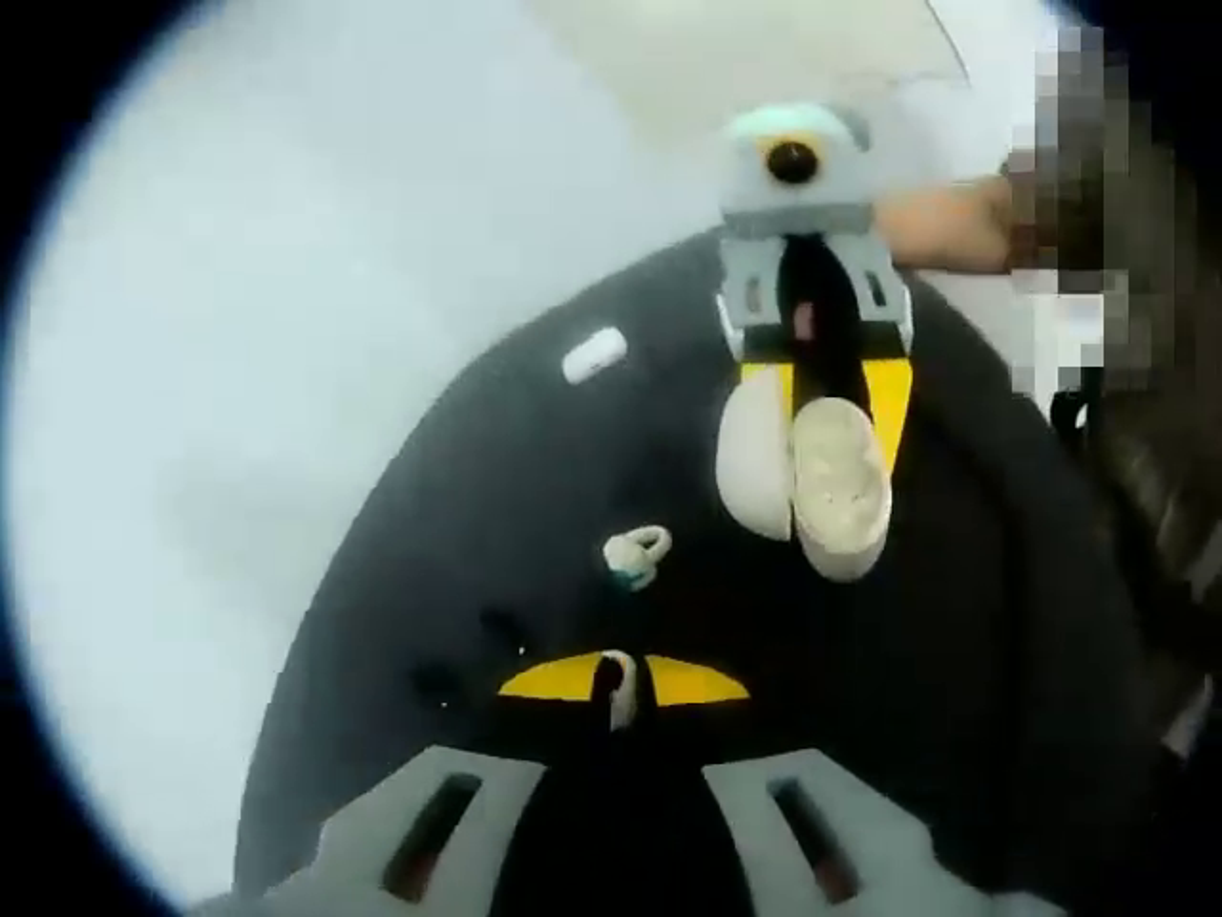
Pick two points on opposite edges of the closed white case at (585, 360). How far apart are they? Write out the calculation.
Physical size ≈ 6.1 cm
Edge pixels: (564, 374), (623, 335)
Size in pixels = √((623 - 564)² + (374 - 335)²) = 71 px
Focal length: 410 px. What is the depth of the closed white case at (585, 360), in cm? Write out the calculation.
Distance = focal length × physical size / size in pixels = 410 × 6.1 / 71 = 35.2 cm
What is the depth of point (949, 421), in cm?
12.5
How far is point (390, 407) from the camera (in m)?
0.608
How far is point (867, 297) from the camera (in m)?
0.141
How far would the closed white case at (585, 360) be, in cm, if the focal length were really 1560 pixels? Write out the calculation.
Distance = focal length × physical size / size in pixels = 1560 × 6.1 / 71 = 134.0 cm
